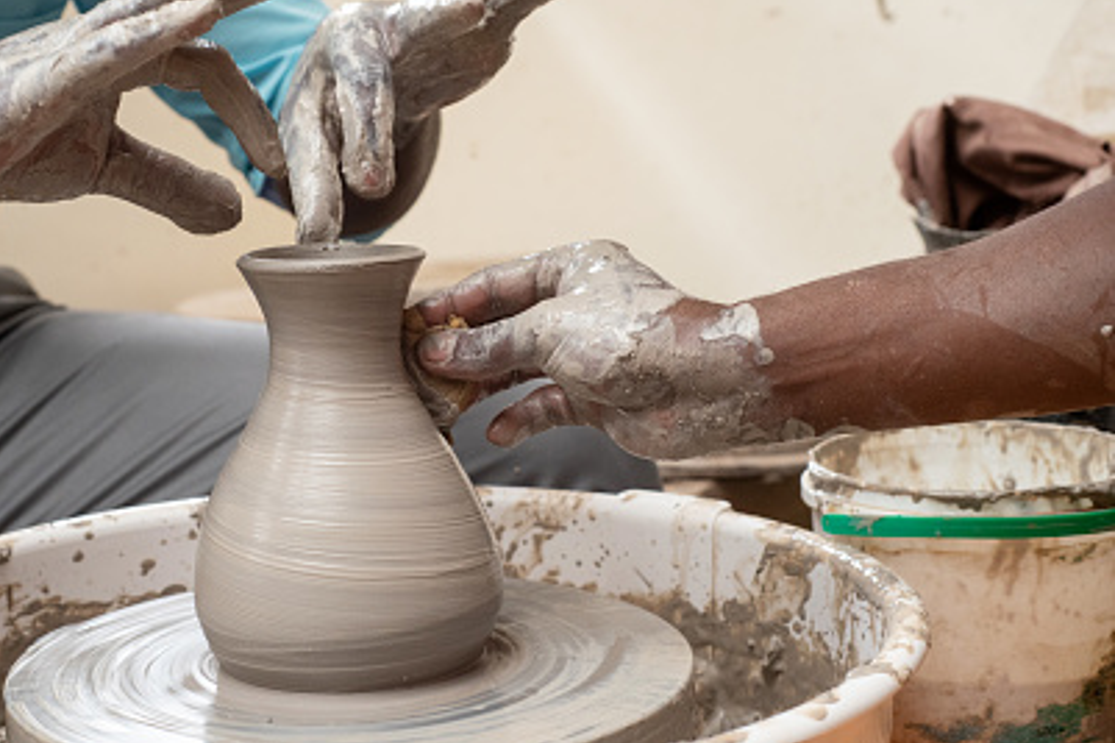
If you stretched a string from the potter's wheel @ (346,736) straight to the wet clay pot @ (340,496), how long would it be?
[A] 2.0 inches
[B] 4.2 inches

B

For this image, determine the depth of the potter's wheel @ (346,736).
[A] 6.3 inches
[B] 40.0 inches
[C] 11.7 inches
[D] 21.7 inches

B

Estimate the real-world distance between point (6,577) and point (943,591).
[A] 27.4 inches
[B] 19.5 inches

B

